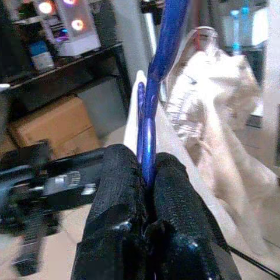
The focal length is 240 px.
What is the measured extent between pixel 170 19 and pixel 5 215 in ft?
0.45

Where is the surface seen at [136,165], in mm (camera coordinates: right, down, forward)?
(-1, 8, 80)

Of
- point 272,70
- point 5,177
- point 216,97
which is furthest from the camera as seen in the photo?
point 272,70

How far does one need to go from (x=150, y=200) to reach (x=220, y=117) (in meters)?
0.41

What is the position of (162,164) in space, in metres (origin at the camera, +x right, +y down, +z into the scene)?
(0.008, 0.008, 0.084)

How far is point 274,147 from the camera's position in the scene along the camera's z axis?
943 millimetres

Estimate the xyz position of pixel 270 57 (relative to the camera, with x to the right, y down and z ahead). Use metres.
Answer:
(0.470, -0.299, 0.883)

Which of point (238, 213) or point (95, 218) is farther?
point (238, 213)

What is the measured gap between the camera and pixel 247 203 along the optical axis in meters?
0.48

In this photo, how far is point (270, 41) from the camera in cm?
86.9

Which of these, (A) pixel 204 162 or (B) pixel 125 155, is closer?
(B) pixel 125 155

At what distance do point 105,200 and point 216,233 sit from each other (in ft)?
0.10

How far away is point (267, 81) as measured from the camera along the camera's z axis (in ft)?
2.97

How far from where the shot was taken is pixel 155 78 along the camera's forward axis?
0.08 meters

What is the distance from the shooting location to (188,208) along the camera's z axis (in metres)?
0.06

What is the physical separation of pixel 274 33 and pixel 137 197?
1004mm

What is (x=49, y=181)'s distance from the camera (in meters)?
0.14

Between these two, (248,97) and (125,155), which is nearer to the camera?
(125,155)

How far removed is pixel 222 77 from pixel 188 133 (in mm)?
129

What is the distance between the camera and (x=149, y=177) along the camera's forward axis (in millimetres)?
77

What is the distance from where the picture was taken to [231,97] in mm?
502

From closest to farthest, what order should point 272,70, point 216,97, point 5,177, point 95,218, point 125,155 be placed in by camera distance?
point 95,218 < point 125,155 < point 5,177 < point 216,97 < point 272,70

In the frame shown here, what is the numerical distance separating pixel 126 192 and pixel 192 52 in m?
0.54
